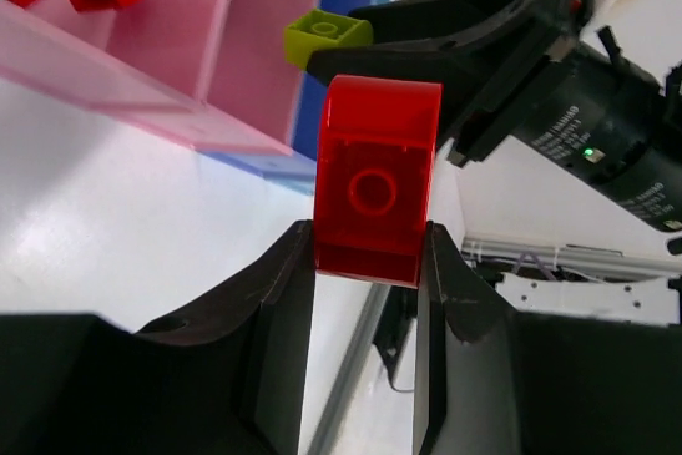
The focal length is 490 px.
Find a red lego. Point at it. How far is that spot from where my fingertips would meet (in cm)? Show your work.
Where the fingertips would meet: at (356, 235), depth ~ 14.9 cm
Red lego: at (377, 170), depth ~ 13.6 cm
Ahead = object depth - fingertip depth = 13.6 - 14.9 = -1.3 cm
Right of the fingertips ~ 0.6 cm
Down from the fingertips ~ -1.9 cm
Straight-line distance = sqrt(ahead**2 + right**2 + down**2) = sqrt((-1.3)**2 + 0.6**2 + (-1.9)**2) = 2.4 cm
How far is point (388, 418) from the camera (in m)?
0.663
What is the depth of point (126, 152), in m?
0.265
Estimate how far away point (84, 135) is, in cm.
24.1
